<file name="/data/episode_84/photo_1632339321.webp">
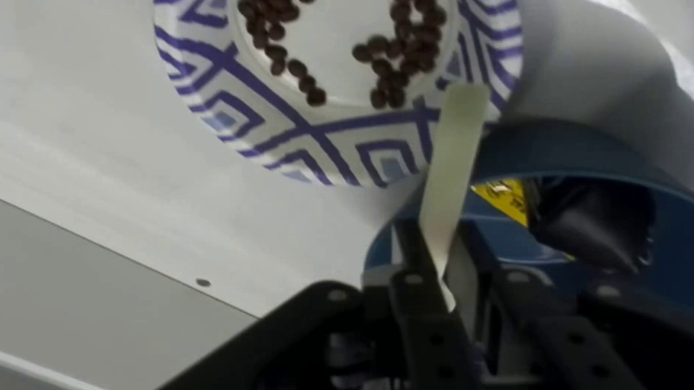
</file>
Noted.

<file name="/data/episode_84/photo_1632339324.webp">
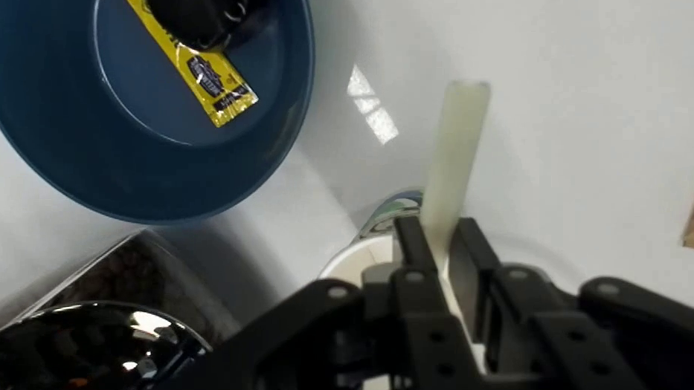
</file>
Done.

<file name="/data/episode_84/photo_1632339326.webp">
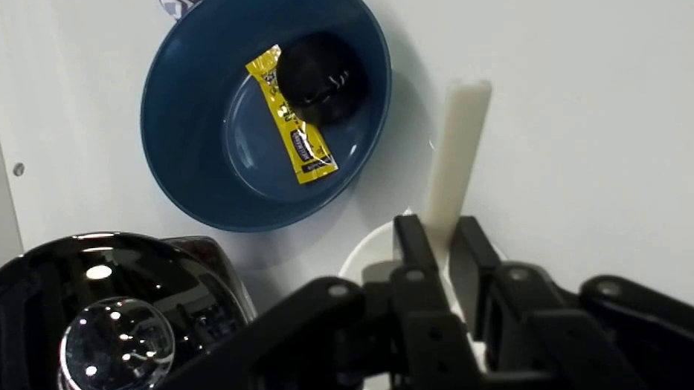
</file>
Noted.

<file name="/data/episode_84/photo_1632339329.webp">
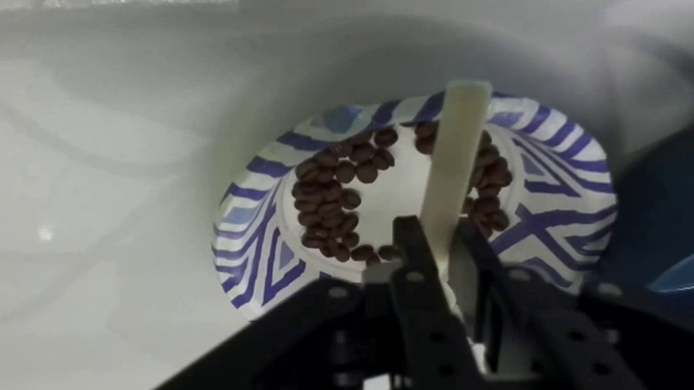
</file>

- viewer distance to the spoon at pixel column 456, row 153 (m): 0.150
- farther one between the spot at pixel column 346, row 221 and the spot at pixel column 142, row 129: spot at pixel column 346, row 221
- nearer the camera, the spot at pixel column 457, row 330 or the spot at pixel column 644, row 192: spot at pixel column 457, row 330
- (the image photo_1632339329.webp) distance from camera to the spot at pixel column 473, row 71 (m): 0.192
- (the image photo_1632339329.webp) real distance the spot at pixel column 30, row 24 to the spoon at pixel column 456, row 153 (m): 0.134
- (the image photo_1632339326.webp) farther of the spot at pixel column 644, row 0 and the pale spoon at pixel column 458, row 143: spot at pixel column 644, row 0
